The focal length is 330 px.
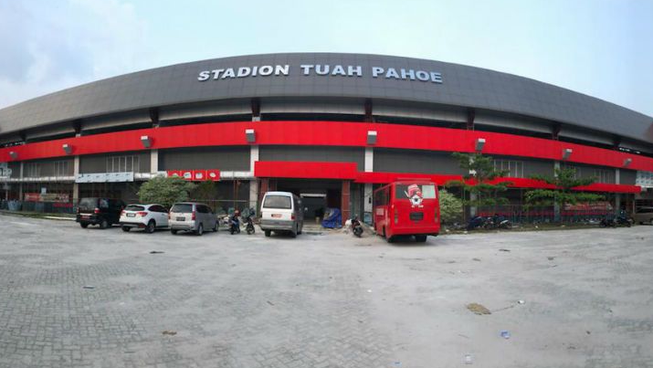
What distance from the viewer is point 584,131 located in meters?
36.1

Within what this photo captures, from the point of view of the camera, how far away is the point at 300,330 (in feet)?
15.1

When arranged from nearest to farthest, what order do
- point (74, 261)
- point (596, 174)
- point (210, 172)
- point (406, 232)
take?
point (74, 261), point (406, 232), point (210, 172), point (596, 174)

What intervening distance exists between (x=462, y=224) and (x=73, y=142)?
3875 cm

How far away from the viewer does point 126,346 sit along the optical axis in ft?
12.5

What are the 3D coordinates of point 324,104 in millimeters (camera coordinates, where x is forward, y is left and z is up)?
(28796, 167, 6969)

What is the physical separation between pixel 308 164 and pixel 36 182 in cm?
3674

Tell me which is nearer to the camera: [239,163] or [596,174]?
[239,163]

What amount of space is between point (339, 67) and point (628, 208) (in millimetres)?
38867

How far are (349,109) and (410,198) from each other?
1611 centimetres

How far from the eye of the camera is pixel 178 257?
10202mm

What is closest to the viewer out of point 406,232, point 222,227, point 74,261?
point 74,261

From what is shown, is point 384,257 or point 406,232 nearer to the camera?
point 384,257

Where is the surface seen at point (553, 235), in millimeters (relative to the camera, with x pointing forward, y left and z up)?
(19600, -13445, -3027)

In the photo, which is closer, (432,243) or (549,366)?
(549,366)

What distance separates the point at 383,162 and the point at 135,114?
2544cm

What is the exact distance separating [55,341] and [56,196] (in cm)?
3671

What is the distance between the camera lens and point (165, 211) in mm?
19763

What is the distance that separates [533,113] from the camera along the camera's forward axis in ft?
101

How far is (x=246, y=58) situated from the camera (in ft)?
96.3

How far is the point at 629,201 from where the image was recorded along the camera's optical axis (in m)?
40.0

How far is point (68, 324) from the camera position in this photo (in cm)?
436

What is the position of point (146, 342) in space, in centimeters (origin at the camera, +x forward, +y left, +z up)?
(394, 220, -194)
